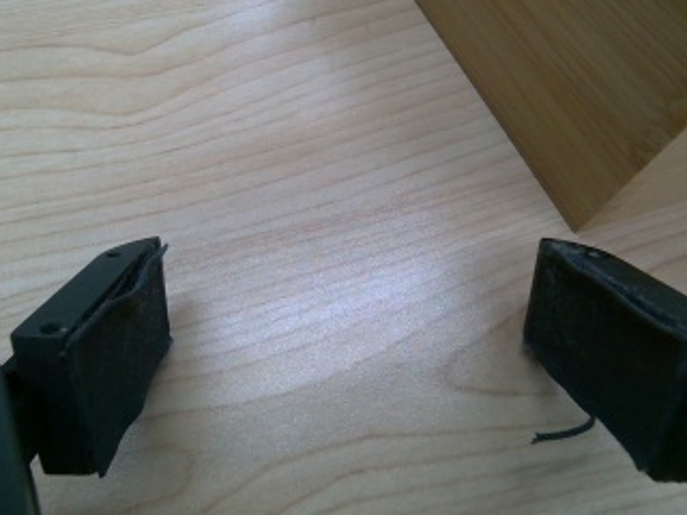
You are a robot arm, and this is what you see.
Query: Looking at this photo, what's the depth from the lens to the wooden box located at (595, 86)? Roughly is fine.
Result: The wooden box located at (595, 86) sits about 100 mm away.
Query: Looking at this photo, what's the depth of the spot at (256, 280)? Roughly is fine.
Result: The spot at (256, 280) sits about 108 mm away.
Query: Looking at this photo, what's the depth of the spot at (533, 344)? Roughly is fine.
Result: The spot at (533, 344) sits about 103 mm away.
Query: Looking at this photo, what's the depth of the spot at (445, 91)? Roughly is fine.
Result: The spot at (445, 91) sits about 139 mm away.
